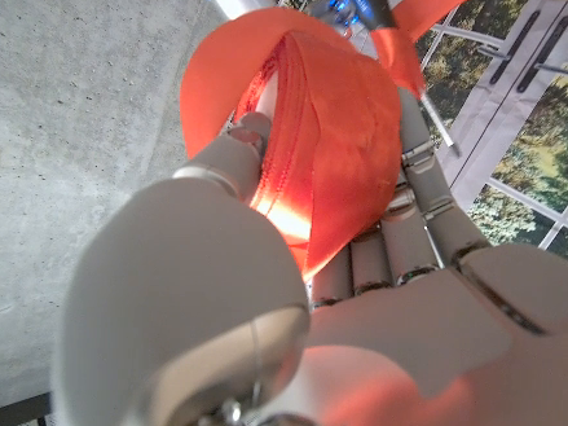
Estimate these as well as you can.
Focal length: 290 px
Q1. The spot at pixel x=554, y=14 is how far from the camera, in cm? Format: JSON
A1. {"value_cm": 40.3}

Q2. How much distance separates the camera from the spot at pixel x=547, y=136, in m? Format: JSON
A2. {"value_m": 0.392}

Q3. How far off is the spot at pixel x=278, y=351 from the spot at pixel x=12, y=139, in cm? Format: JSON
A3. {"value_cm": 94.0}

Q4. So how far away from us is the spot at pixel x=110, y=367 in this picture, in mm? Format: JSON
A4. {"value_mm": 43}

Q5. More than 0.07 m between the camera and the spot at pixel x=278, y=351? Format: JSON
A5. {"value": false}

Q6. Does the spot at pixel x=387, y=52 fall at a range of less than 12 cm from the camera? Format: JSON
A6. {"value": false}

